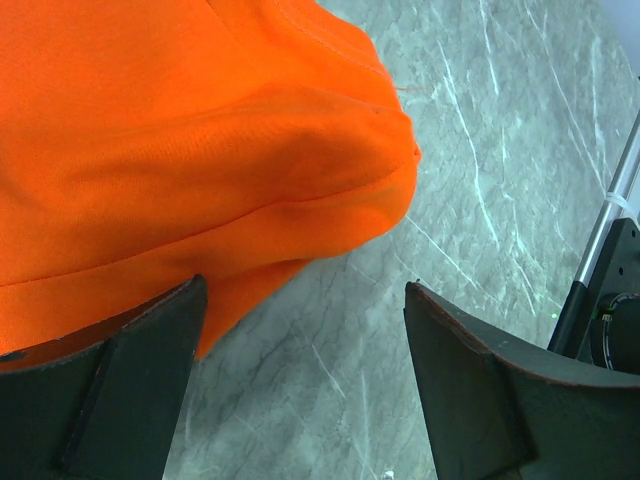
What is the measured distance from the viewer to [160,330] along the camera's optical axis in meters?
0.110

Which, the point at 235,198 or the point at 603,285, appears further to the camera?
the point at 603,285

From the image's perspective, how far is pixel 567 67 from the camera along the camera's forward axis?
310mm

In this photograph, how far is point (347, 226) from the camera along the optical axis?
166mm

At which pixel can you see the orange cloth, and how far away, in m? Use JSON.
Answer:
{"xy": [200, 149], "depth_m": 0.133}

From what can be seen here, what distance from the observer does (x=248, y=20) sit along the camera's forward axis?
169 millimetres

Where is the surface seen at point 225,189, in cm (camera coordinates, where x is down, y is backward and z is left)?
(-1.9, -14.3, 3.4)

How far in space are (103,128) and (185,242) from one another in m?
0.049

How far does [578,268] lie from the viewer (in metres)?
0.290

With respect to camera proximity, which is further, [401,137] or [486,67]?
[486,67]

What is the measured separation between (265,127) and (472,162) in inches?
6.17

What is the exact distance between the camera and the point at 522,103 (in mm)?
274

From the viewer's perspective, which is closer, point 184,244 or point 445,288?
point 184,244

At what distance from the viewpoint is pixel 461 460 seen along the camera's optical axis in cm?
9.0

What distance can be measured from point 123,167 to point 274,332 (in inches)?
3.45

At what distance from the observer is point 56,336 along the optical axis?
0.127 metres

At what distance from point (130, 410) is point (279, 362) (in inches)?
3.18

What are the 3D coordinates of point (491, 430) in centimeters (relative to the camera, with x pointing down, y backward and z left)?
(3.6, -7.4, -3.3)
